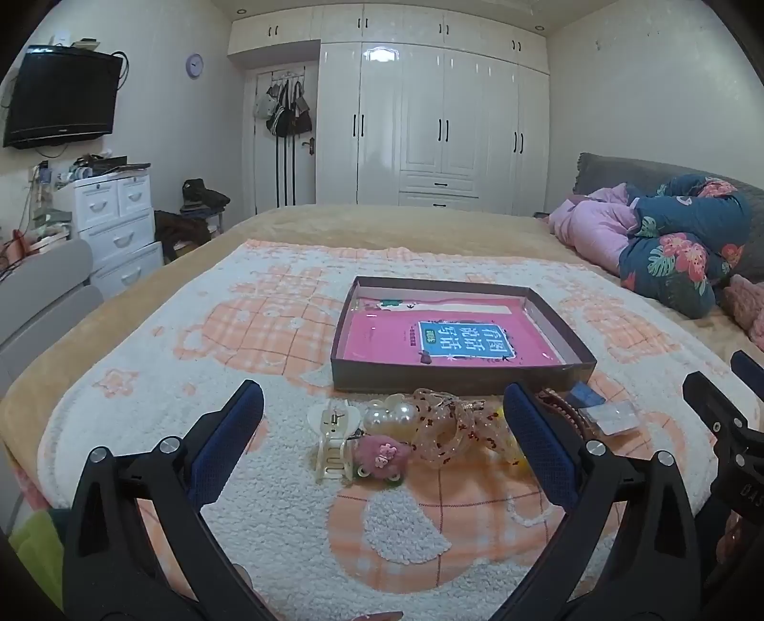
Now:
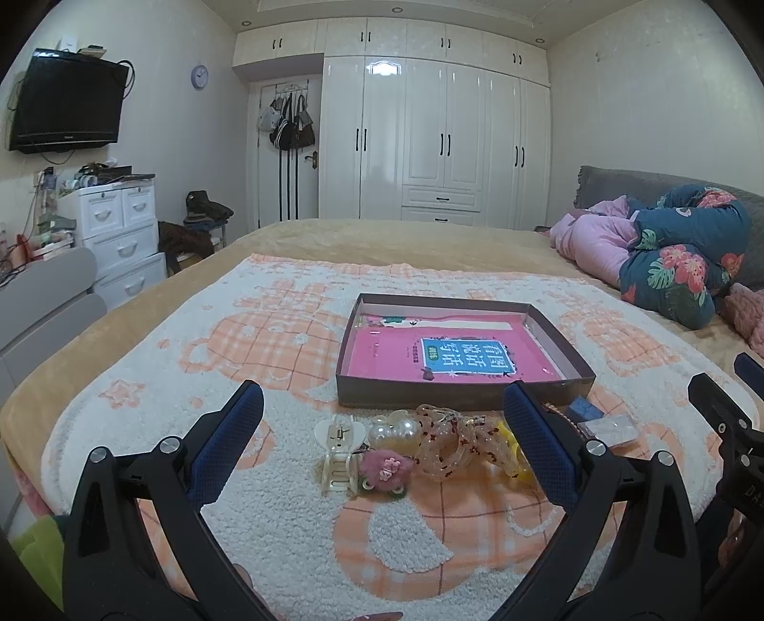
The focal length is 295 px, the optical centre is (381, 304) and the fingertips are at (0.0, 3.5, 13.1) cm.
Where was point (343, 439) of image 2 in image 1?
[338, 425]
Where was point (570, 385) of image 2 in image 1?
[571, 370]
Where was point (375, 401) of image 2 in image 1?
[371, 384]
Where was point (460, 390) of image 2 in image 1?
[459, 374]
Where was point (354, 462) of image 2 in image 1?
[349, 448]
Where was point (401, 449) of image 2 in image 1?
[397, 435]
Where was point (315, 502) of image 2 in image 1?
[309, 490]
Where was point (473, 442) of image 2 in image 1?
[472, 427]
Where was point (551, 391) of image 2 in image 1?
[552, 376]
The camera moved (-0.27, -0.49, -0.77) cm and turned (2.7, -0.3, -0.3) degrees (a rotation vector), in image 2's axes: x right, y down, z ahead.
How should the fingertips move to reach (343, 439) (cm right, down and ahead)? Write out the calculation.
Same point in image 1: (338, 425)
Lens distortion: small
With the camera's turn undone = (338, 425) rotated by (-2.7, 0.3, 0.3) degrees = (338, 441)
Parallax in x = 338 - 343 = -5 px, too small to triangulate
Estimated depth ≈ 20.5 cm
Right of the camera ≈ -2.8 cm
Down from the camera ≈ 10.2 cm
From the fingertips = (right, down, depth) - fingertips = (-2.8, 10.2, 20.5) - (0.0, 3.5, 13.1) = (-2.8, 6.7, 7.4) cm
Between the fingers? no
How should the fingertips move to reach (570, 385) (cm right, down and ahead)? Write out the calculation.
Same point in image 1: (571, 370)
Lens distortion: too large to triangulate
Estimated depth ≈ 27.4 cm
Right of the camera ≈ 21.4 cm
Down from the camera ≈ 9.1 cm
From the fingertips = (right, down, depth) - fingertips = (21.4, 9.1, 27.4) - (0.0, 3.5, 13.1) = (21.4, 5.6, 14.3) cm
Between the fingers? no
